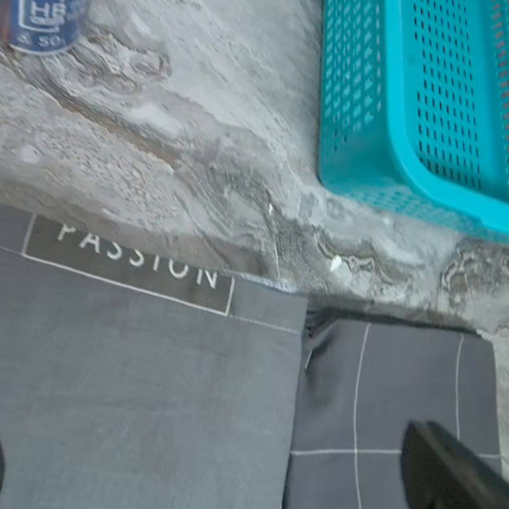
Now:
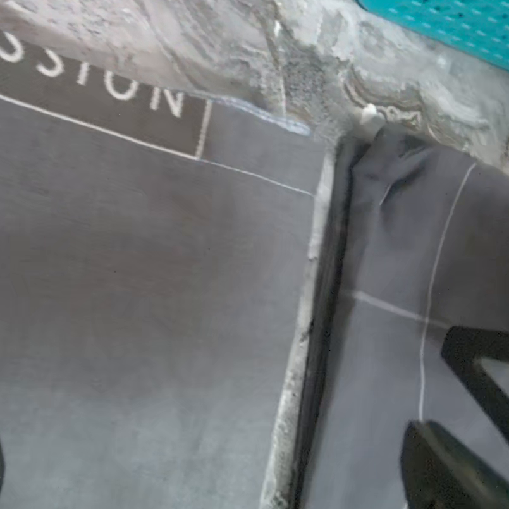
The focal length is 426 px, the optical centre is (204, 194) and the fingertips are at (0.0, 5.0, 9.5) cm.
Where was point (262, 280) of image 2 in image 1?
[269, 394]
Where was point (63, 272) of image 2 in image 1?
[142, 393]
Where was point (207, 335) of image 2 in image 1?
[235, 434]
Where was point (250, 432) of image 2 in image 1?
[265, 503]
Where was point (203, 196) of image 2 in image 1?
[230, 338]
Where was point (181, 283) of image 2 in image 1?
[217, 398]
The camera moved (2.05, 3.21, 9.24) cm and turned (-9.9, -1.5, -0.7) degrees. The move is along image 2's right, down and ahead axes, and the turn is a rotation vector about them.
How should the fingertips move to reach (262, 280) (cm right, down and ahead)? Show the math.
Same point in image 1: (269, 394)
Lens distortion: small, but non-square pixels can throw off triangulation
Estimated depth ≈ 16.2 cm
Right of the camera ≈ 2.2 cm
Down from the camera ≈ 3.0 cm
From the fingertips = (right, down, depth) − fingertips = (2.2, 3.0, 16.2) − (0.0, 5.0, 9.5) = (2.2, -2.0, 6.7) cm
Would the fingertips close on that exact spot? no
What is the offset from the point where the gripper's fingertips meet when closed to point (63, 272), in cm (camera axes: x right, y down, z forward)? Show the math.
Same point in image 1: (142, 393)
Lens distortion: small
Corrected for the turn = (142, 393) rotated by (9.9, 1.5, 0.7) degrees = (155, 308)
Disparity in x = 155 − 63 = 92 px
Pixels from centre = 155 − 204 = -49 px
Depth = (focal length × move right − pixels from centre × move ahead) ÷ disparity = (426 × 2.05 − (-49) × 9.24) ÷ 92 = (873.3 − (-452.76)) ÷ 92 = 1326.06 ÷ 92 = 14.4 cm
Right of the camera ≈ -4.8 cm
Down from the camera ≈ 2.5 cm
From the fingertips = (right, down, depth) − fingertips = (-4.8, 2.5, 14.4) − (0.0, 5.0, 9.5) = (-4.8, -2.5, 4.9) cm
Would the fingertips close on that exact spot? no
